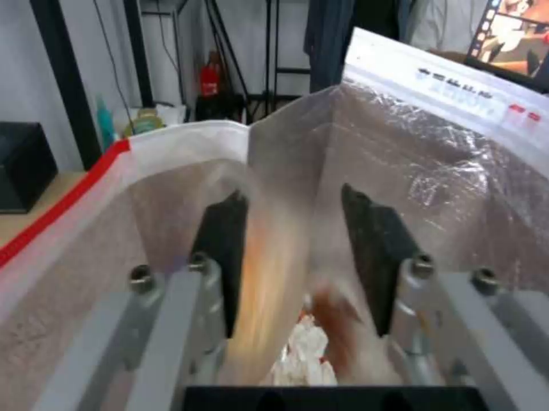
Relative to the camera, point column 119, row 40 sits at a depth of 1.126 meters.
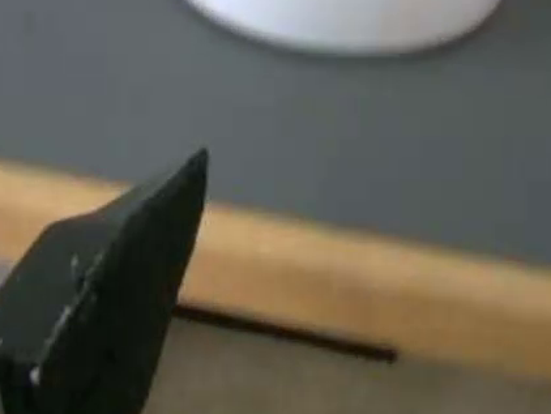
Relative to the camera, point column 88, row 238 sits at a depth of 0.100 meters.
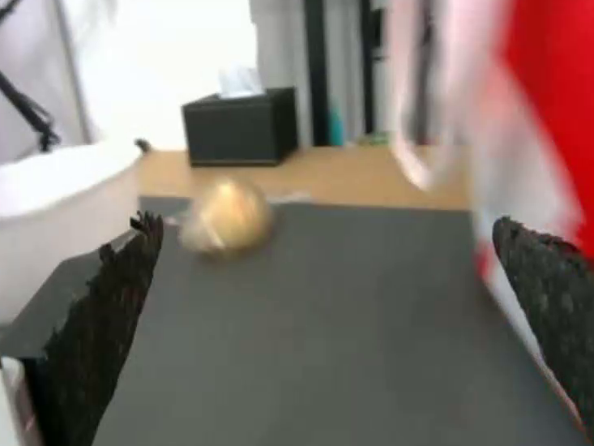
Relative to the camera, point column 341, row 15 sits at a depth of 1.316 meters.
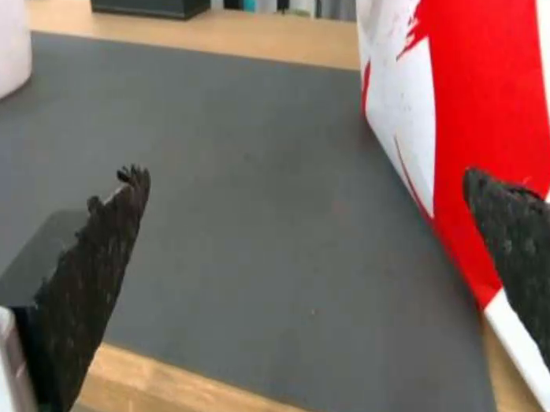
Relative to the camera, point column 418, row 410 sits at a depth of 0.184 meters.
